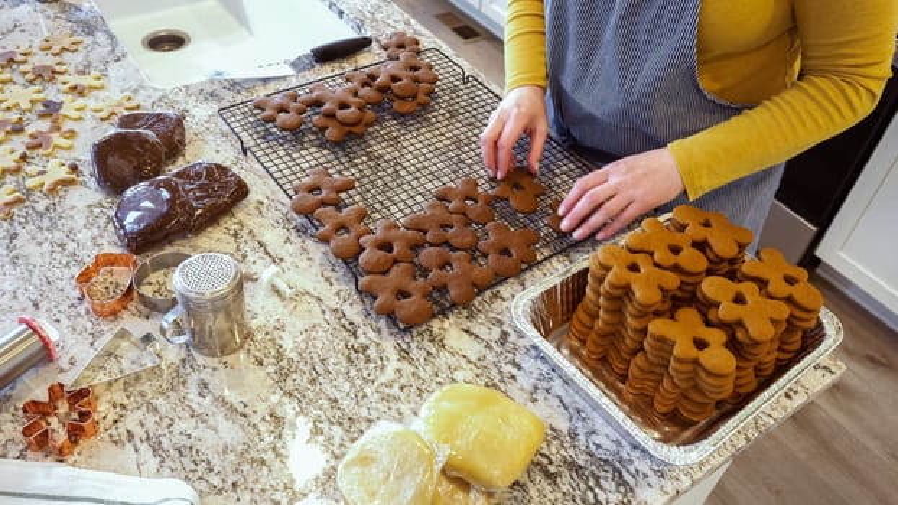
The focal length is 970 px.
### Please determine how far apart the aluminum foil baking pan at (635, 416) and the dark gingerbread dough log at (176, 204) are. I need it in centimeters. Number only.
62.1

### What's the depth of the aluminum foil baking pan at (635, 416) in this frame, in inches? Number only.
42.1

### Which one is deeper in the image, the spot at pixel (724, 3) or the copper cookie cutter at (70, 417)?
spot at pixel (724, 3)

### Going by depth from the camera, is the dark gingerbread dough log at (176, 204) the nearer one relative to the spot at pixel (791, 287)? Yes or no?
No.

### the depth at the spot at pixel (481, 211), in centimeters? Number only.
128.2

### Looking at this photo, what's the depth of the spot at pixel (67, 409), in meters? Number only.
1.026

